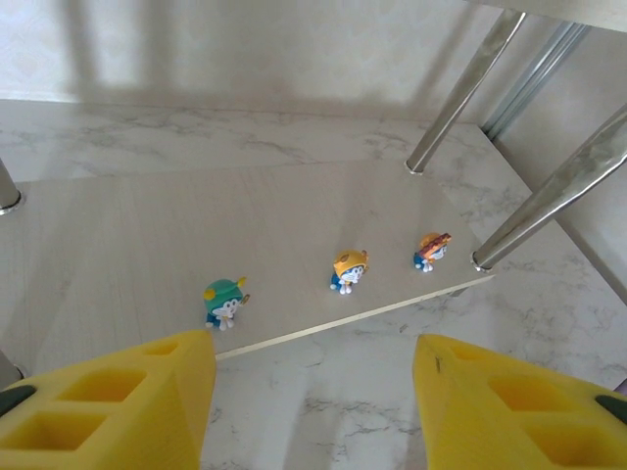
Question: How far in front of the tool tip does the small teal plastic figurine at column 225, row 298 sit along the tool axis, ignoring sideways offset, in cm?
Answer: 15.3

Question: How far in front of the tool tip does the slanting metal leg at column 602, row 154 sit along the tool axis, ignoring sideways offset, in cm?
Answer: 25.2

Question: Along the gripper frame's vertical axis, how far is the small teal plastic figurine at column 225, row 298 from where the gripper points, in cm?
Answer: down by 10.8

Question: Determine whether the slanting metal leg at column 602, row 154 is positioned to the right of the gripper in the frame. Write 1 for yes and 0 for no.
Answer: 1

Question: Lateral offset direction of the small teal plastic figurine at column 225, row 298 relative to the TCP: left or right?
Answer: left

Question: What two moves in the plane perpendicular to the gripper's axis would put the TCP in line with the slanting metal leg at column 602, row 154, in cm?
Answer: right by 24.3; down by 2.8

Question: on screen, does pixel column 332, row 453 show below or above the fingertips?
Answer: below

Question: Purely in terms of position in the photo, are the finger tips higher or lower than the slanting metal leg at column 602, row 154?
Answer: lower

